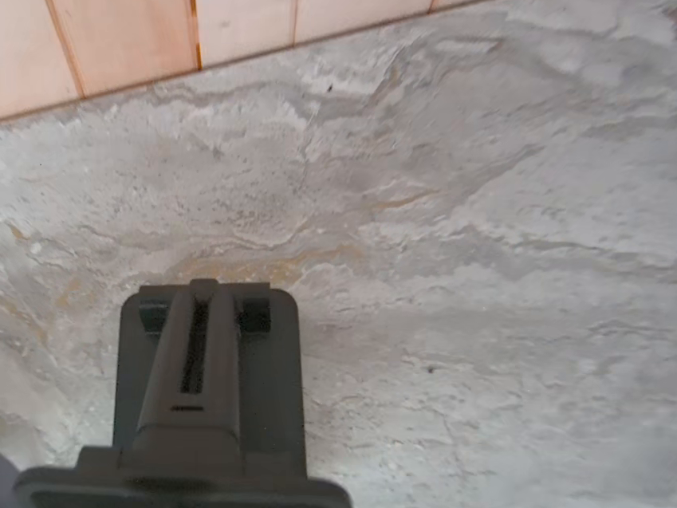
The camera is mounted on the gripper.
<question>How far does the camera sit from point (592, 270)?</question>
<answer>About 24.7 cm.</answer>
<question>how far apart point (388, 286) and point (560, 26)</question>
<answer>The distance is about 14.1 cm.</answer>
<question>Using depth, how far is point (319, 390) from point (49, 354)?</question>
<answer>Looks like 11.1 cm.</answer>
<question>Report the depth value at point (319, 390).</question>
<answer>Around 21.1 cm.</answer>
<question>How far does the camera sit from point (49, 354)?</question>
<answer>It's roughly 19.8 cm from the lens.</answer>
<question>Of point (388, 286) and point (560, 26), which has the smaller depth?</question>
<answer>Point (388, 286), I think.</answer>
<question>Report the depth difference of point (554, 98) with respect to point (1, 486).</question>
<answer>10.5 cm more distance.</answer>
